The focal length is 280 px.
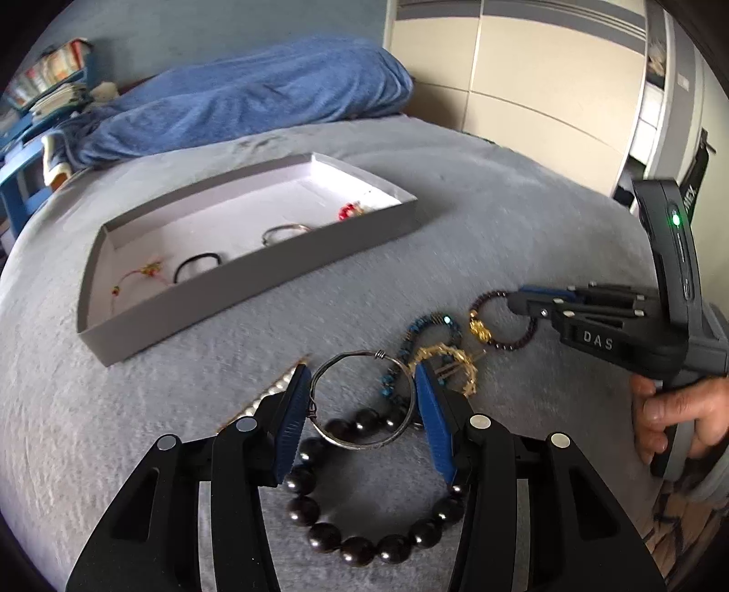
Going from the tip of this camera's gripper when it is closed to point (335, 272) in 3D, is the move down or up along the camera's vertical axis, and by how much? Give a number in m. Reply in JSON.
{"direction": "up", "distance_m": 0.057}

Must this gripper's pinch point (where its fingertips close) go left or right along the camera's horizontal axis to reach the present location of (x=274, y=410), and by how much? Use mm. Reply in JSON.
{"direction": "left", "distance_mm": 29}

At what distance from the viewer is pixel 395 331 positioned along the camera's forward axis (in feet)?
0.58

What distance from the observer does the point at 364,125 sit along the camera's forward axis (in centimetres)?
75.0

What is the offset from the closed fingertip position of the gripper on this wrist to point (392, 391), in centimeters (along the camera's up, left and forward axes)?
(-1.3, -1.5, 1.1)

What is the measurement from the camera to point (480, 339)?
0.568 ft

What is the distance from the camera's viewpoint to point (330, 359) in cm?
15.7

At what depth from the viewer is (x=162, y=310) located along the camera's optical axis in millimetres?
140

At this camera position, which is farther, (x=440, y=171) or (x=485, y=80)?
(x=485, y=80)

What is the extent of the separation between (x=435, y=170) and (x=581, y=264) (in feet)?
0.94

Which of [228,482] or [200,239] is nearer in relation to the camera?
[228,482]

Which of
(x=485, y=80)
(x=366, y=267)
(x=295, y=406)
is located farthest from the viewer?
(x=485, y=80)

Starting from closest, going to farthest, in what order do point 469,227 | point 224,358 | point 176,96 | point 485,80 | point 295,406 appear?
point 295,406, point 224,358, point 469,227, point 176,96, point 485,80

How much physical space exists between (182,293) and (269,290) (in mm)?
65

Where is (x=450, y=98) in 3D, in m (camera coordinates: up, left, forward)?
(1.175, -0.497, 1.263)

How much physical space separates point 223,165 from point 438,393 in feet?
1.66

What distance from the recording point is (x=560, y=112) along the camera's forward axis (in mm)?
788

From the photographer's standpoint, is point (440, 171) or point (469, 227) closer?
point (469, 227)

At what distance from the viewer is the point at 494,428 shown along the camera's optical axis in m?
0.07

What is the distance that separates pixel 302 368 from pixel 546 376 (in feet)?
0.50

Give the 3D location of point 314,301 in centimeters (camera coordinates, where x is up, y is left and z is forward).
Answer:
(0.0, 3.4, 19.0)

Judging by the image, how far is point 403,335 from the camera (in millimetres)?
174

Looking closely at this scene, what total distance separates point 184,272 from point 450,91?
1.70 m

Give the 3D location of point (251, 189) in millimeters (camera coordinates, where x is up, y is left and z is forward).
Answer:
(140, 141, 312)

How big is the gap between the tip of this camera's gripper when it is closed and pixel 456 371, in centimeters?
5.8

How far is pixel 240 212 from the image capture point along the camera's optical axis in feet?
0.91
